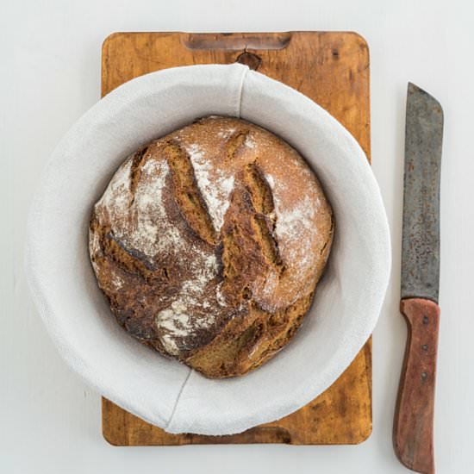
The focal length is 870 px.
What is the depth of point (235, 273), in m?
0.609
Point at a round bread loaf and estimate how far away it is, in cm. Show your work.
Pixel: (213, 243)
Opposite edges: (195, 367), (231, 119)
Size in the image = sqrt((231 - 195)**2 + (367 - 119)**2) = 251 px
Real size ~ 17.9 cm
Distance from the camera = focal length * real size / size in the image = 870 * 17.9 / 251 = 62.0 cm
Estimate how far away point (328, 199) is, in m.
0.654
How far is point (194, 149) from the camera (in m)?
0.622
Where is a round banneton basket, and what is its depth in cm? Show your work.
Pixel: (90, 309)
Opposite edges: (88, 113), (321, 392)
Size in the image = sqrt((321 - 88)**2 + (392 - 113)**2) = 363 px
Real size ~ 26.6 cm
Distance from the camera = focal length * real size / size in the image = 870 * 26.6 / 363 = 63.8 cm
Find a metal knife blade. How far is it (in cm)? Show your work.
Pixel: (420, 195)
Opposite edges: (419, 296), (422, 90)
Size in the image = sqrt((422 - 419)**2 + (296 - 90)**2) = 206 px
Real size ~ 17.2 cm
Distance from the camera = focal length * real size / size in the image = 870 * 17.2 / 206 = 72.6 cm
